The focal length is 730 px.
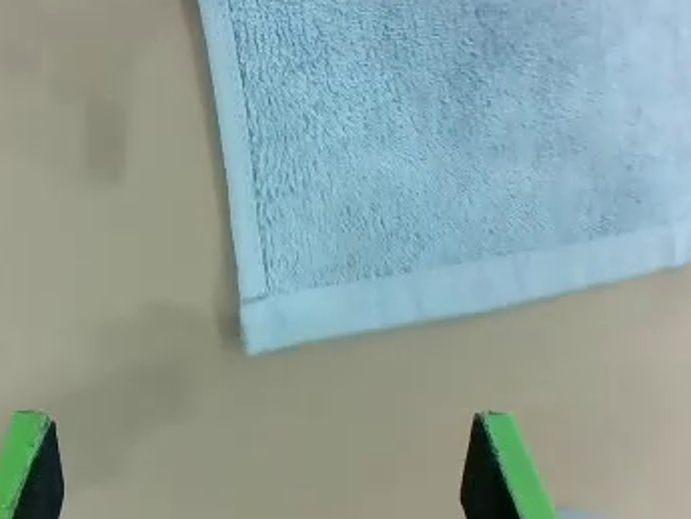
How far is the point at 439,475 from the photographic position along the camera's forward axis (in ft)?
0.84

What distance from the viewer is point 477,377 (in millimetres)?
243

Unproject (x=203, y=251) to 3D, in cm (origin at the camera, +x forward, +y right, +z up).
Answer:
(19.9, -3.9, 0.2)

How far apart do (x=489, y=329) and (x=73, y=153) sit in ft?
0.46

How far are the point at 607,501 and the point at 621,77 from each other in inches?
7.16

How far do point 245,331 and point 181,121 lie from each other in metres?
0.07

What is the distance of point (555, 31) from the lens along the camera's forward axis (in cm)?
20.3

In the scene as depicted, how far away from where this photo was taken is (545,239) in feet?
0.75

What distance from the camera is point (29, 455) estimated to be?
110 mm

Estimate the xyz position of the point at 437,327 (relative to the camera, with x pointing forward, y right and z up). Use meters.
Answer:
(0.231, 0.030, -0.022)

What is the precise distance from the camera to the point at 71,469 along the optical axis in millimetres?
215

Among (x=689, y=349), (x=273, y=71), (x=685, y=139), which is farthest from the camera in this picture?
(x=689, y=349)

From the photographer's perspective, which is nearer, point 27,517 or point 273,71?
point 27,517

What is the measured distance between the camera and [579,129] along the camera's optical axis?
21.7cm

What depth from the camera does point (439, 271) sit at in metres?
0.22

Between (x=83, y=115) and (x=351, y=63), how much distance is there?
7.2 cm

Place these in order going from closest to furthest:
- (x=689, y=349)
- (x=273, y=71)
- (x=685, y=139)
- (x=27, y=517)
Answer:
(x=27, y=517), (x=273, y=71), (x=685, y=139), (x=689, y=349)

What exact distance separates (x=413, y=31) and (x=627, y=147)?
85 mm

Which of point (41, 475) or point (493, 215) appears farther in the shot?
point (493, 215)

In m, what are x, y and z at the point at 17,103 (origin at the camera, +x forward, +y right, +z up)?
(0.169, -0.083, 0.040)

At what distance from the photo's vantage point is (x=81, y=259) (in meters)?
0.19

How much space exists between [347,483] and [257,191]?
0.11 m
